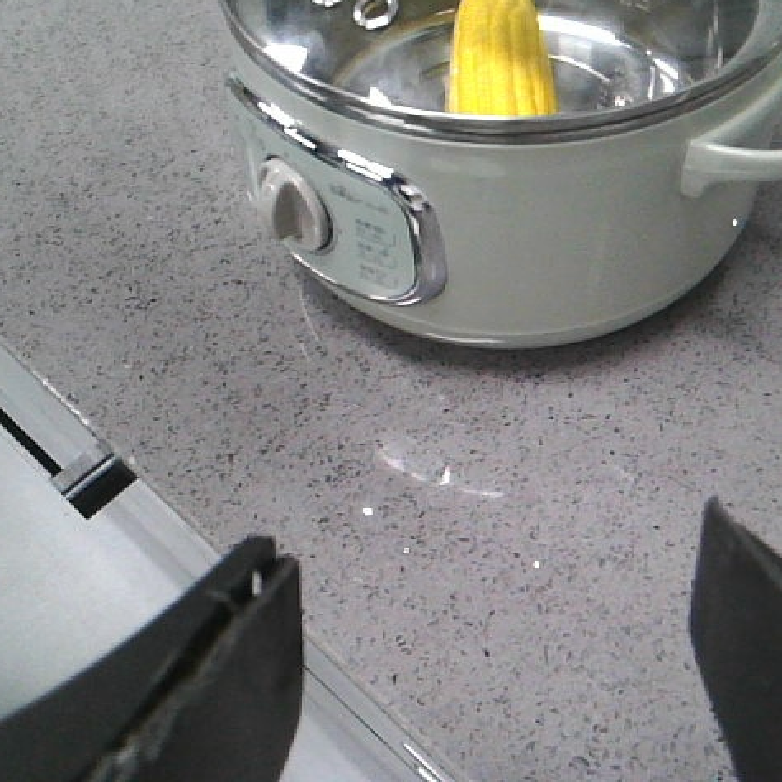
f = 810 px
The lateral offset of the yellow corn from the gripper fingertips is 0.5 cm to the right.
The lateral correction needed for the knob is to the left.
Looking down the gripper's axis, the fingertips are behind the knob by 22.8 cm.
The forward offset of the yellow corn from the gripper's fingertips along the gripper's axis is 28.6 cm.
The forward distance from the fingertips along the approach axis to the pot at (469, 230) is 19.9 cm.
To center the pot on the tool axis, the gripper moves 0.7 cm to the left and 1.3 cm up.
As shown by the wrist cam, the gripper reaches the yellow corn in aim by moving up.
